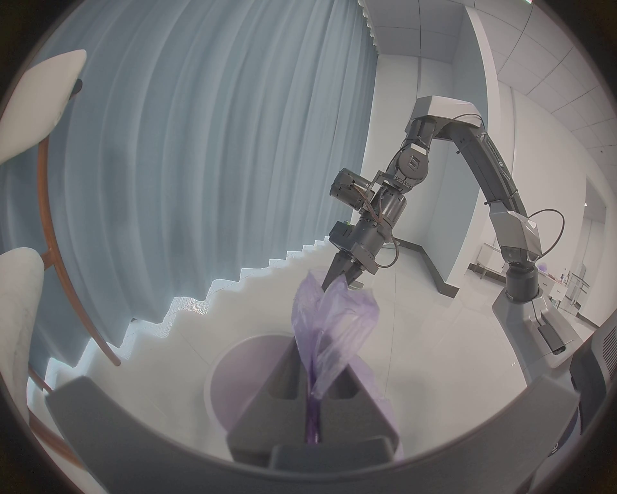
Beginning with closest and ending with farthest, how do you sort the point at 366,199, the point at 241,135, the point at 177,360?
1. the point at 366,199
2. the point at 177,360
3. the point at 241,135

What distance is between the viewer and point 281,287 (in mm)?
887

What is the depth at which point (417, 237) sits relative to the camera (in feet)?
6.331

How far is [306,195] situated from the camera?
1.055m

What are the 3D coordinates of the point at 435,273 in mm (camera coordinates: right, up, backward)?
(1103, -226, -1215)

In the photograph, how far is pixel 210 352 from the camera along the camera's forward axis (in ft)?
1.470

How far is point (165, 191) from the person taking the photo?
0.401 metres

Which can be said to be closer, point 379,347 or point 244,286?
point 379,347

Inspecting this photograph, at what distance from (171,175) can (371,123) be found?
2234mm

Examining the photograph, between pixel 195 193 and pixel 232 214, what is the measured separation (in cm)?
20.9

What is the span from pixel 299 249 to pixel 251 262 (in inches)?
17.25

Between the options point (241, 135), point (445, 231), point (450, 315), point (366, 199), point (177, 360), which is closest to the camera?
point (366, 199)

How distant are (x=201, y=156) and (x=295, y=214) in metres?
0.665

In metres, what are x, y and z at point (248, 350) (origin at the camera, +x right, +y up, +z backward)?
(-0.124, -0.213, -0.298)

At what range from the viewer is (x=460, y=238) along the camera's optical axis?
94.3cm

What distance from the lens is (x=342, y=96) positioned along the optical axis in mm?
989

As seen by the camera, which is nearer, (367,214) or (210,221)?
(367,214)

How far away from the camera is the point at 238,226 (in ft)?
2.231

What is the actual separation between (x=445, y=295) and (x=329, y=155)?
1.368 m

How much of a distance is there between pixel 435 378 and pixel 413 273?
0.991 metres

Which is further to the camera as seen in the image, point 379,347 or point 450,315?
point 450,315

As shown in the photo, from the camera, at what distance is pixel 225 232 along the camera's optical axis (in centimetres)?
66.5

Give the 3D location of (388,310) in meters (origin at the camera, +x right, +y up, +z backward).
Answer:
(0.427, -0.335, -0.800)
